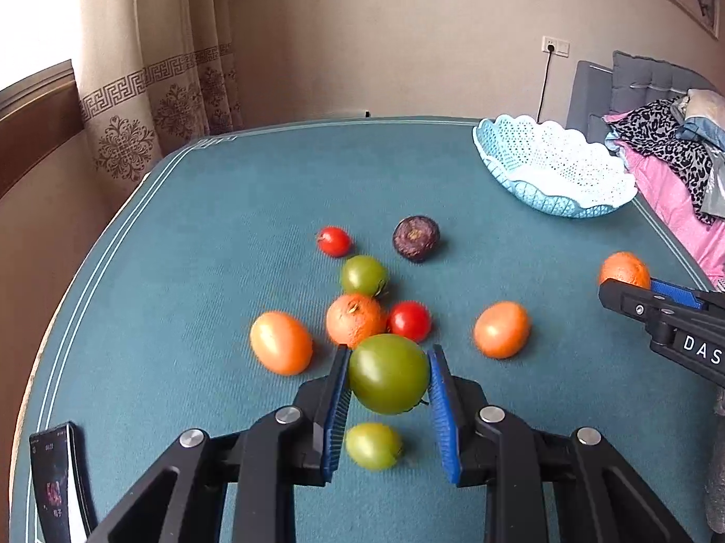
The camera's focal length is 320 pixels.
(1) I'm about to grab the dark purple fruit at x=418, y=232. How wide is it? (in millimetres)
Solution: 37 mm.
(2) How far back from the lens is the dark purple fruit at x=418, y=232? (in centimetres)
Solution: 27.3 cm.
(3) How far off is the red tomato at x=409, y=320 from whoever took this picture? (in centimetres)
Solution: 21.2 cm.
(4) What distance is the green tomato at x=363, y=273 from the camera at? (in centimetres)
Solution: 23.1 cm.
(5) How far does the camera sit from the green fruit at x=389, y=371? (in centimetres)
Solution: 10.3 cm.
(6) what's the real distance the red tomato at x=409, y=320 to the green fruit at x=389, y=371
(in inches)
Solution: 4.3 in.
